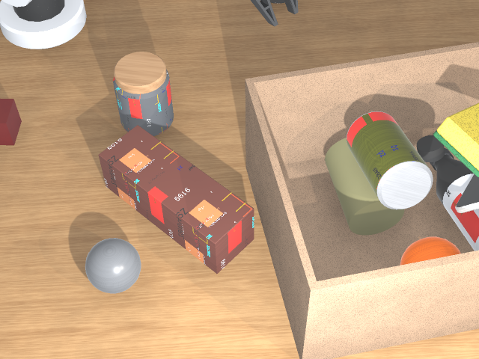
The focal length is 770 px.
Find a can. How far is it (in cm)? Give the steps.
Position in the image: (389, 161)
Edges: (364, 174), (412, 145)
Span in pixels = sqrt((412 - 364)**2 + (174 - 145)**2) = 56 px
Real span ~ 6.4 cm
Distance = focal length * real span / span in pixels = 770 * 6.4 / 56 = 88.0 cm
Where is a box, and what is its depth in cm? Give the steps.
Position in the image: (178, 198)
Edges: (112, 144), (244, 248)
Span in pixels = sqrt((244 - 112)**2 + (248 - 144)**2) = 168 px
Real span ~ 21.8 cm
Distance = focal length * real span / span in pixels = 770 * 21.8 / 168 = 99.9 cm
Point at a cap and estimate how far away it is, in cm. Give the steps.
Position in the image: (430, 149)
Edges: (422, 137), (438, 159)
Span in pixels = sqrt((438 - 422)**2 + (159 - 137)**2) = 27 px
Real span ~ 3.7 cm
Distance = focal length * real span / span in pixels = 770 * 3.7 / 27 = 105.5 cm
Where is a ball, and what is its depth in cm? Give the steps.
Position in the image: (113, 265)
Edges: (85, 265), (141, 265)
Span in pixels = 141 - 85 = 56 px
Real span ~ 6.5 cm
Distance = focal length * real span / span in pixels = 770 * 6.5 / 56 = 89.4 cm
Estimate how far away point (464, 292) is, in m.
0.823
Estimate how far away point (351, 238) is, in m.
0.985
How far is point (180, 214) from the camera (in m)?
0.930
